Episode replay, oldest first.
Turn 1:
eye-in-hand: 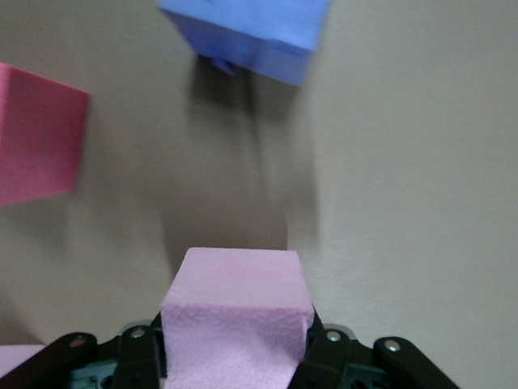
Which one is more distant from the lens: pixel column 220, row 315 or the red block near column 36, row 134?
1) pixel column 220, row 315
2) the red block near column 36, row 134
2)
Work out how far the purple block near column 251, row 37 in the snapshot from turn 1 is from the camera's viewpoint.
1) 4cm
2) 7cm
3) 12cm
3)
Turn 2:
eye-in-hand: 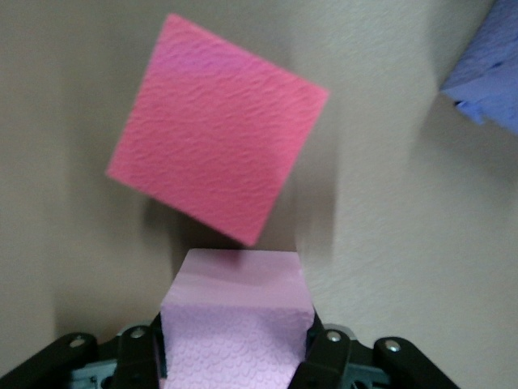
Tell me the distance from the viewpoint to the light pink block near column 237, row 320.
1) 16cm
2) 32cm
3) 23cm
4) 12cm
4)
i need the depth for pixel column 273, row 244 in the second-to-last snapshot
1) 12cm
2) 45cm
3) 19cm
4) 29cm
3)
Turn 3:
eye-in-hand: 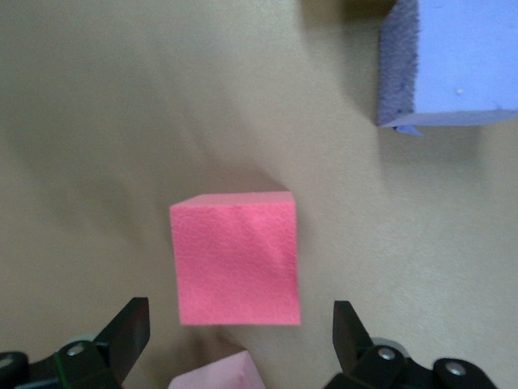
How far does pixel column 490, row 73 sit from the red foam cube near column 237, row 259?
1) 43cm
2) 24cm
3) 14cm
3)
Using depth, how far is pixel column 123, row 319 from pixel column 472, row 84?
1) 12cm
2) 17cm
2)
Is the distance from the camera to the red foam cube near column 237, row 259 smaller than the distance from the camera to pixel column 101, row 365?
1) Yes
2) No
2)
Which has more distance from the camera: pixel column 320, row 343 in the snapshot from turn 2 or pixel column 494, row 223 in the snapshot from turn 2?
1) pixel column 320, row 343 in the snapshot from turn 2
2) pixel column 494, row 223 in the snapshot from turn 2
2)
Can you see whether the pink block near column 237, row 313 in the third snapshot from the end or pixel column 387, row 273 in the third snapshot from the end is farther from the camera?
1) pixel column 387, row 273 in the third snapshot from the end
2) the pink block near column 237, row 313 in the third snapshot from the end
1)
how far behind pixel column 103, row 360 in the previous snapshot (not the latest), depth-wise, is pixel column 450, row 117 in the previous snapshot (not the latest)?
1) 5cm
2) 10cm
1)
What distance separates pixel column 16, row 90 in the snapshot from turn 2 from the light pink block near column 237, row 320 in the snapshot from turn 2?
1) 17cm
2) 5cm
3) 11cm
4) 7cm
1)
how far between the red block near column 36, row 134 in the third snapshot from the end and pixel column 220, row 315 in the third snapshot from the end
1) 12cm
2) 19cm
1)
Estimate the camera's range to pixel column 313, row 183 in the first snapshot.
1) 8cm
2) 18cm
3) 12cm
2)
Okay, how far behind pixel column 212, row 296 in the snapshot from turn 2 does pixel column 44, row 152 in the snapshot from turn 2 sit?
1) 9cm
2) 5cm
2)
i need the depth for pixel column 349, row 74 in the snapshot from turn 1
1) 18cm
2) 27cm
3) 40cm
1)
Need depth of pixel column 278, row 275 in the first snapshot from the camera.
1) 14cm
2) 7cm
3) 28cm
1)
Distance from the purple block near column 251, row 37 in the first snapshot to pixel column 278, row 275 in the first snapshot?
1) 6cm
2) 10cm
2)
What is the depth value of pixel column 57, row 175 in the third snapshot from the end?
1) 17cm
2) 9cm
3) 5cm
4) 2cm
1)
